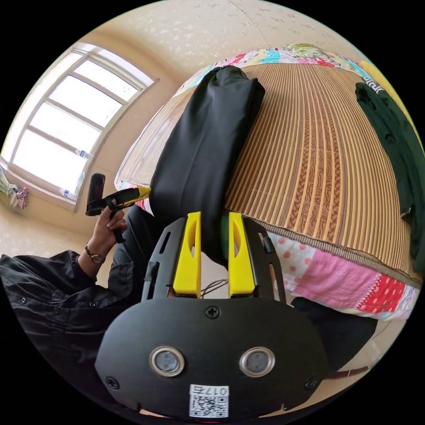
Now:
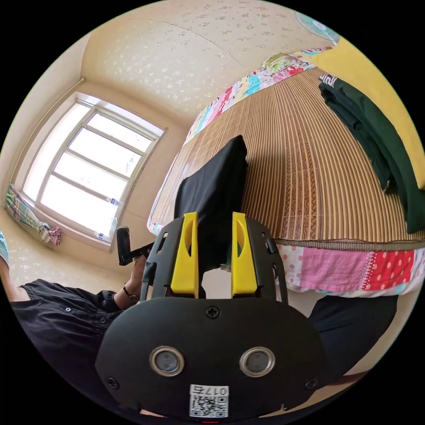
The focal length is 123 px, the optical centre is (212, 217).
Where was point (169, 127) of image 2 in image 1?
[161, 78]
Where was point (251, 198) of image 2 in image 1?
[250, 164]
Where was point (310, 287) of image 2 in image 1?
[306, 296]
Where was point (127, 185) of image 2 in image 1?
[100, 136]
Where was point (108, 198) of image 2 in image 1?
[78, 150]
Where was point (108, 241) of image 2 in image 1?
[73, 199]
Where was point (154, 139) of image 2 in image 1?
[141, 88]
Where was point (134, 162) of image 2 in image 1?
[113, 112]
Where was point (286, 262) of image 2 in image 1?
[286, 262]
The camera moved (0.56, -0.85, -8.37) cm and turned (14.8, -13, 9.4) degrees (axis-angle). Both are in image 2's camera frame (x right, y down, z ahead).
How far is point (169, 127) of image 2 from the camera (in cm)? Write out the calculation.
In image 1: (161, 78)
Lens distortion: too large to triangulate
Estimated depth: about 154.5 cm
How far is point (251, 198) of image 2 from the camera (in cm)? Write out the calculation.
In image 1: (250, 164)
Lens distortion: small
Corrected for the turn = (250, 164) rotated by (-14.8, 13, -9.4) degrees = (272, 188)
Parallax in x = 272 - 251 = 21 px
Pixels from centre = 272 - 212 = 60 px
Depth = (focal length * move right - pixels from centre * move ahead) / parallax = (123 * 0.56 - 60 * (-8.37)) / 21 = (68.88 - (-502.2)) / 21 = 571.08 / 21 = 27.2 cm
